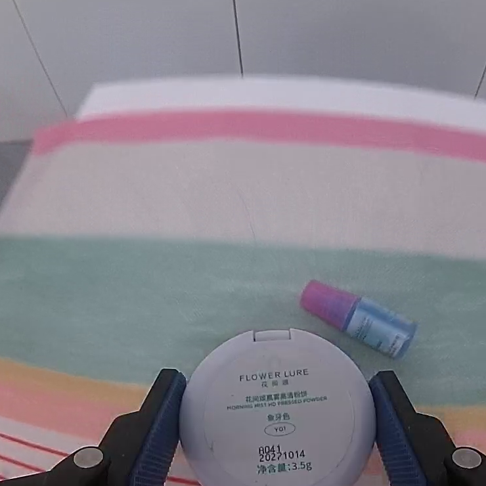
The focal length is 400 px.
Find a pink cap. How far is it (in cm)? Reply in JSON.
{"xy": [330, 303], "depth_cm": 18.9}
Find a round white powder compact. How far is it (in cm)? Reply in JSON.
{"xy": [278, 413], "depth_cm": 10.7}
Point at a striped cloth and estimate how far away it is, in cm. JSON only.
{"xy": [147, 235], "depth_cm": 22.9}
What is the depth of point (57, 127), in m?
0.284
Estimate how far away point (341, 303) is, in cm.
18.7
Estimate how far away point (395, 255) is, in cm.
21.6
